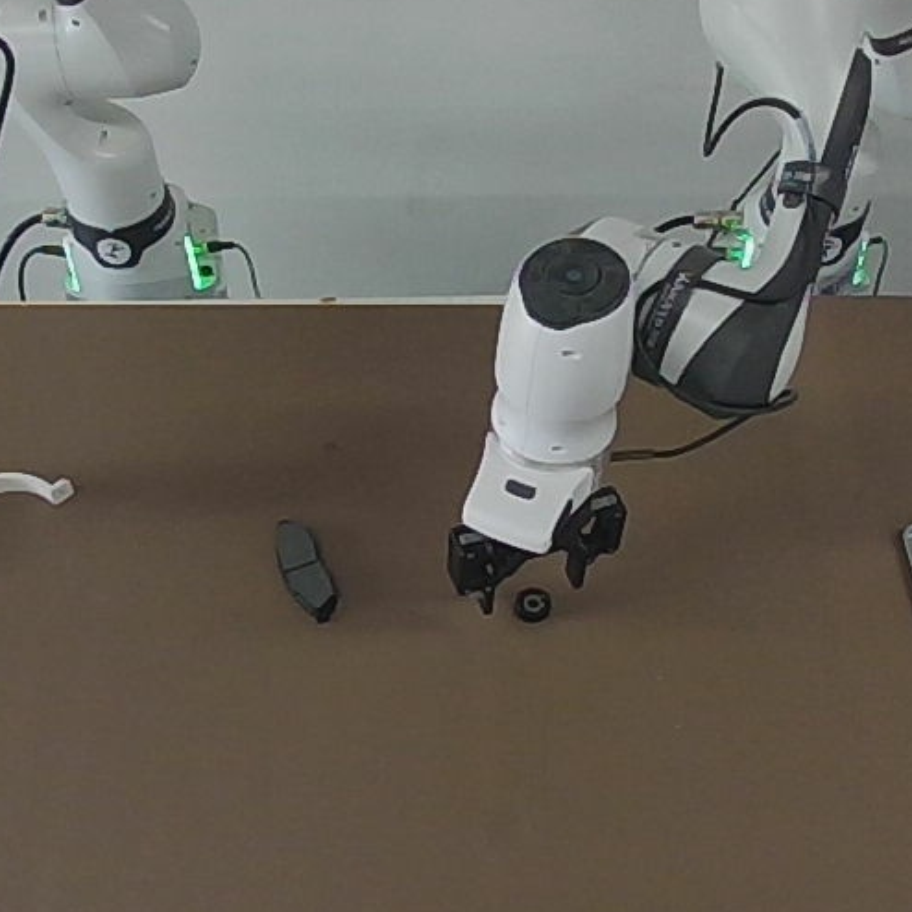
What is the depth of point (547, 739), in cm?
94.4
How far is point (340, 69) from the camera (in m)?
1.703
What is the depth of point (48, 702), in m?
0.954
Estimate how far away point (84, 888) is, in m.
0.863
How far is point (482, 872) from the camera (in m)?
0.878
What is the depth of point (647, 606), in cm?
102.1
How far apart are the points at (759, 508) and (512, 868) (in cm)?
42.7
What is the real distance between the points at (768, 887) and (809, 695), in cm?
17.5
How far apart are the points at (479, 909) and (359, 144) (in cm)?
132.8
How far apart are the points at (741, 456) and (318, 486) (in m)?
0.419
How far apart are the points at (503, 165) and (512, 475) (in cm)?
121.7
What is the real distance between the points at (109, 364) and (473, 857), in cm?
64.5
